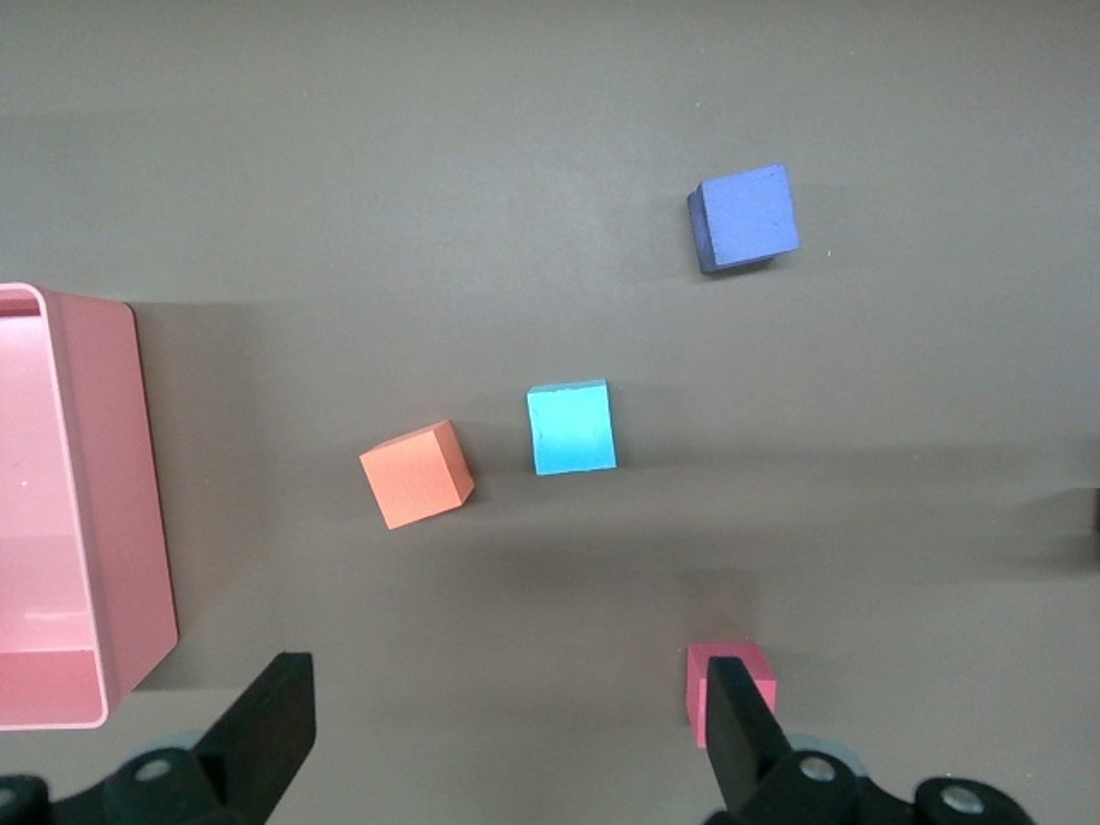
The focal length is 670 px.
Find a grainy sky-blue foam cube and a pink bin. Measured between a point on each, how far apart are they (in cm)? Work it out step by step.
Grainy sky-blue foam cube: at (571, 413), depth ≈ 47.9 cm
Pink bin: at (86, 588), depth ≈ 46.4 cm
Gap in the image plane ≈ 36.3 cm
Depth gap = 47.9 − 46.4 = 1.5 cm
Straight-line distance = √(gap in the image plane² + depth gap²) = √(36.3² + 1.5²) = 36.3 cm
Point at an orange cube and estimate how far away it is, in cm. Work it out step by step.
Location: (418, 473)
Opposite edges: (374, 492), (463, 458)
Size in the image = √((463 − 374)² + (492 − 458)²) = 95 px
Physical size ≈ 7.2 cm
Depth = focal length × physical size / size in the image = 670 × 7.2 / 95 = 50.8 cm
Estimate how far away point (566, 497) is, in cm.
55.0
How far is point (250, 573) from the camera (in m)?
0.571
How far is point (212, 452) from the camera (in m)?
0.556
